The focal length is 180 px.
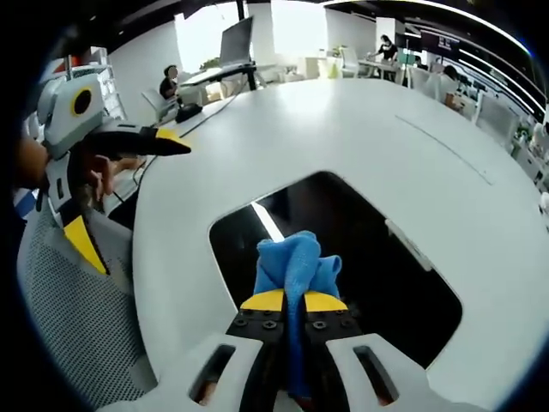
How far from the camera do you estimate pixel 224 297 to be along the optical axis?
13.1 cm

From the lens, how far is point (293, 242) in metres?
0.121

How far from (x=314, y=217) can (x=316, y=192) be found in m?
0.033

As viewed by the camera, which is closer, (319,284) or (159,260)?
(319,284)

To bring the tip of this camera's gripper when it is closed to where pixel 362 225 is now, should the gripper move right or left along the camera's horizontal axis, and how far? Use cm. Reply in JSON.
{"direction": "right", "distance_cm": 6.0}

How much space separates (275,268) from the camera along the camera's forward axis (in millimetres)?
121

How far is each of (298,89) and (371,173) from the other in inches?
18.72

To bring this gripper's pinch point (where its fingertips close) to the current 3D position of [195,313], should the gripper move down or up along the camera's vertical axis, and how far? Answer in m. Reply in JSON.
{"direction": "down", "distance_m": 0.032}

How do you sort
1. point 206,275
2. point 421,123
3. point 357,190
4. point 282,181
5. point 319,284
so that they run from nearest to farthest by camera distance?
point 319,284 < point 206,275 < point 357,190 < point 282,181 < point 421,123

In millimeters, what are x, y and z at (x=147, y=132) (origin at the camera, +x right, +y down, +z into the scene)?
(-154, -87, 144)

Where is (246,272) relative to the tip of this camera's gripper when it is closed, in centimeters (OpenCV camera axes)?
(-4.4, -0.4, 1.3)

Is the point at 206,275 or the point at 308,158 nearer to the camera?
the point at 206,275

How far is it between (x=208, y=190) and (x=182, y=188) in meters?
0.050

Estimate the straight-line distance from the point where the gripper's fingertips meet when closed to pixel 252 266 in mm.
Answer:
43

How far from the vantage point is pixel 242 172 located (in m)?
0.232

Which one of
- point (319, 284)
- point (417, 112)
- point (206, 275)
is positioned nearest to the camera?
point (319, 284)

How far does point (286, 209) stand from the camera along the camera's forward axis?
17.9 centimetres

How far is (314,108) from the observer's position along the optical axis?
1.205ft

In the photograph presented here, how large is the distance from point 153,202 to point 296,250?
0.229 metres

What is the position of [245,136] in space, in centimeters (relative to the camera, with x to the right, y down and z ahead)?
(-7.3, -13.4, 30.2)

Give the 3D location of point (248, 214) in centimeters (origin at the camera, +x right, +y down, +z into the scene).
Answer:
(-3.8, 0.4, 18.0)

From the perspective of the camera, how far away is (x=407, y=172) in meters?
0.206

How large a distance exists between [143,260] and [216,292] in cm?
10.9

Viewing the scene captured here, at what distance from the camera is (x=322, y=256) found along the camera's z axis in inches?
5.68

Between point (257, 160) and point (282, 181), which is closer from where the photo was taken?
point (282, 181)

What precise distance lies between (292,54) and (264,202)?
5.264 m

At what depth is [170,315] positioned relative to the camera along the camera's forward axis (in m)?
0.118
